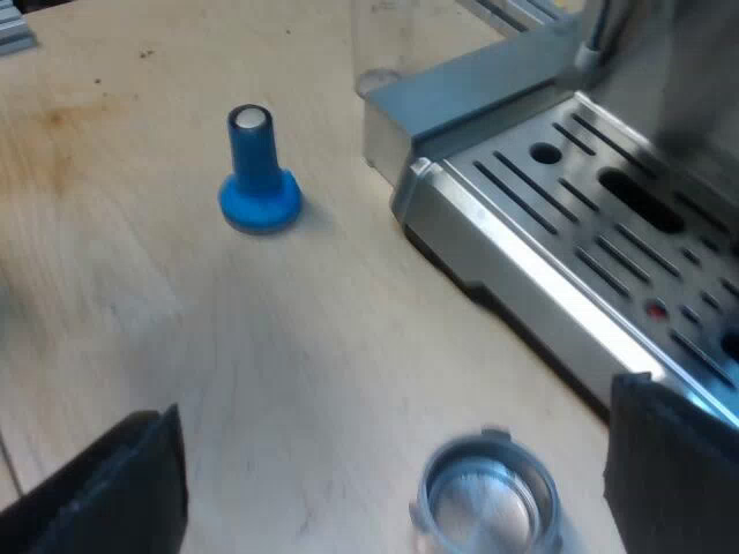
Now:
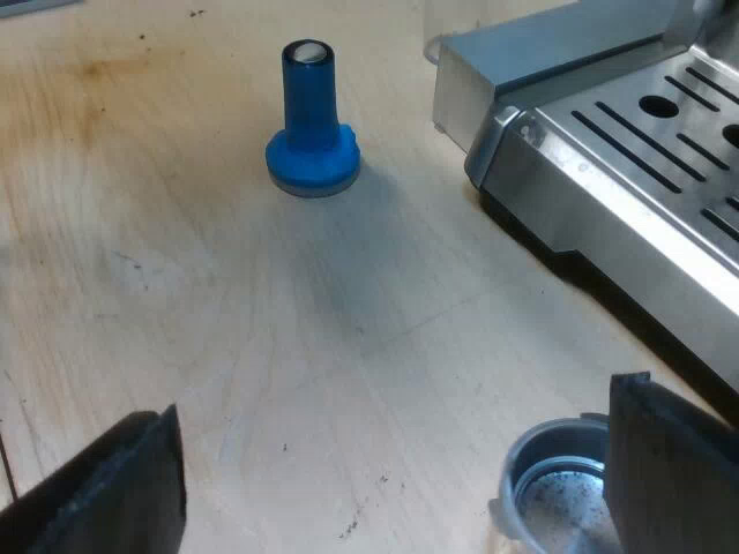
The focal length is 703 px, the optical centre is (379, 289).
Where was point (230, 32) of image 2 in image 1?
[179, 73]
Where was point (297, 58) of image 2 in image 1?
[240, 123]
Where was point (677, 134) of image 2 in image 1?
[558, 179]
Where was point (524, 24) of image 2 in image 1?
[440, 73]
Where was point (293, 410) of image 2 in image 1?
[254, 431]
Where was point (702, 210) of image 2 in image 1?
[576, 251]
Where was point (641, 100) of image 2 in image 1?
[531, 148]
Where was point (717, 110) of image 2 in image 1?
[593, 154]
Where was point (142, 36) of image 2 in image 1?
[98, 81]
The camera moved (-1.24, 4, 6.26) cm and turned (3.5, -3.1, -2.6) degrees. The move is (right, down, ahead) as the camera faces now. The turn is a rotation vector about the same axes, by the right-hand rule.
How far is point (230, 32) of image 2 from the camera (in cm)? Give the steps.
Same point in image 1: (179, 73)
Lens distortion: small
Without the rotation = (179, 73) rotated by (-3.5, 3.1, 2.6) degrees = (231, 114)
Parallax in y = 114 - 32 = 82 px
Pixels from centre = 114 - 289 = -175 px
Depth = (focal length · move down - pixels from centre · move ahead) / parallax = (703 · 4 - (-175) · 6.26) / 82 = (2812 - (-1095.5)) / 82 = 3907.5 / 82 = 47.7 cm
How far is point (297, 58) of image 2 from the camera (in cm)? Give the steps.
Same point in image 1: (240, 123)
Lens distortion: small
Without the rotation = (240, 123) rotated by (-3.5, 3.1, 2.6) degrees = (287, 164)
Parallax in y = 164 - 58 = 106 px
Pixels from centre = 164 - 289 = -125 px
Depth = (focal length · move down - pixels from centre · move ahead) / parallax = (703 · 4 - (-125) · 6.26) / 106 = (2812 - (-782.5)) / 106 = 3594.5 / 106 = 33.9 cm
